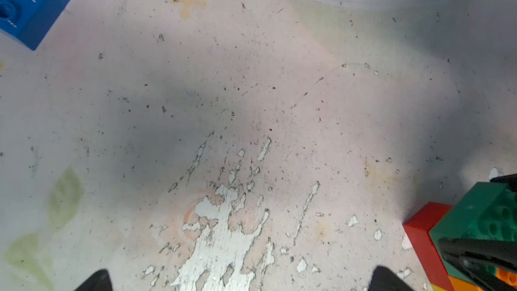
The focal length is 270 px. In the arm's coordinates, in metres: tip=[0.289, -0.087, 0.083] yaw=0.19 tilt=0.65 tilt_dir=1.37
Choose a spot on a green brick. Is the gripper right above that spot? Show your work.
Green brick: at (487, 216)
Spot straight below the gripper: (207, 222)
Error right in the image ≈ 0.173 m
Error up in the image ≈ 0.001 m
Image right, in the arm's axes = (cos(yaw), sin(yaw)) = (cos(0.19), sin(0.19)) = (0.982, 0.189)
Image up, in the arm's axes = (-sin(yaw), cos(yaw)) = (-0.189, 0.982)
Move = error right × image right + error up × image up = 0.173 × (0.982, 0.189) + 0.001 × (-0.189, 0.982) = (0.170, 0.034) m
New position = tip + move = (0.289, -0.087) + (0.170, 0.034) = (0.459, -0.053) m
Distance to move = √(0.170² + 0.034²) = 0.173 m
Lined up (within 0.02 m)? 0.173 ≥ 0.02, so no
